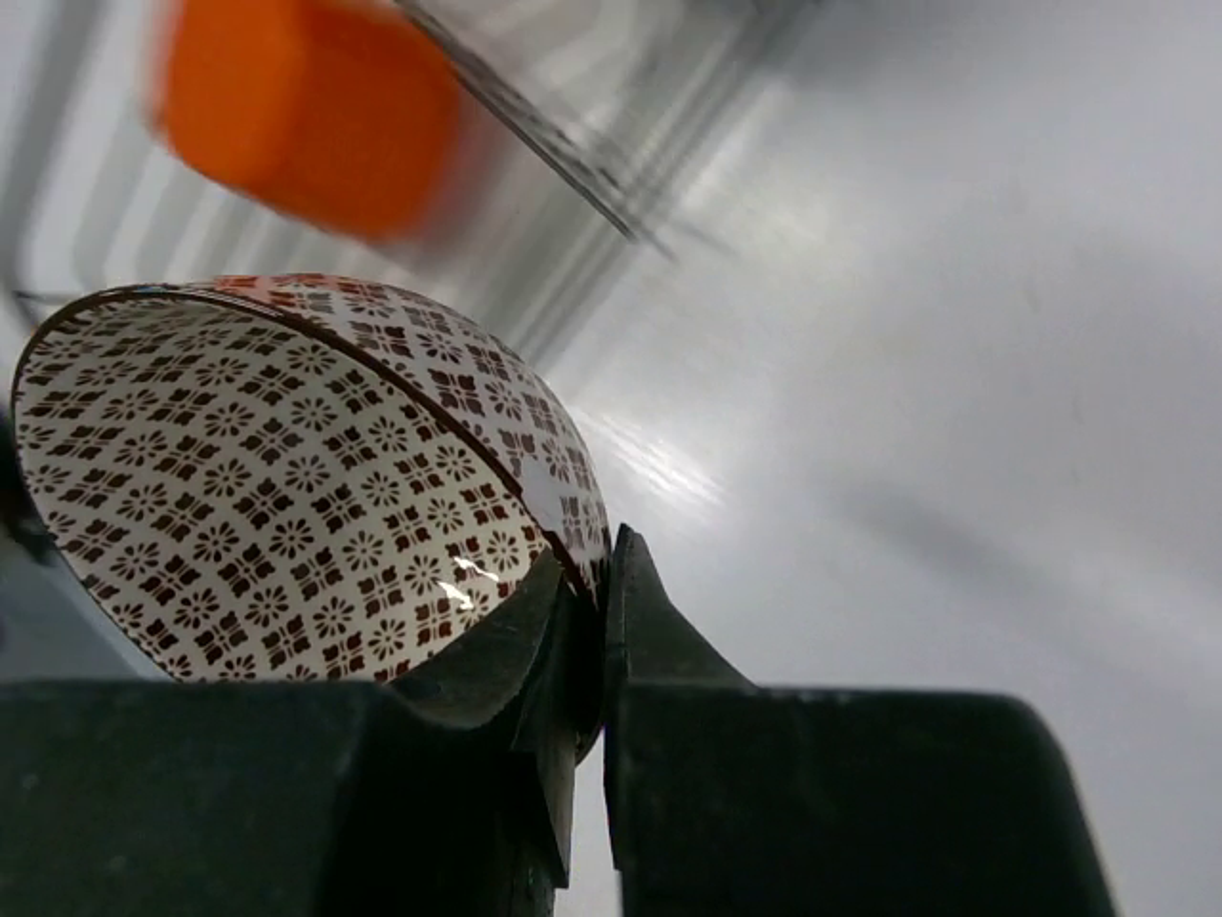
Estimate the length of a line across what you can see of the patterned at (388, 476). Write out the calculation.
True size: about 11.6 cm
Edge pixels: (31, 488), (590, 470)
Size in pixels = sqrt((590 - 31)^2 + (488 - 470)^2) = 559 px
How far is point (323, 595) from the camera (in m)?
0.180
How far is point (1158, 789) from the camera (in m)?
0.256
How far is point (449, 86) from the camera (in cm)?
33.7
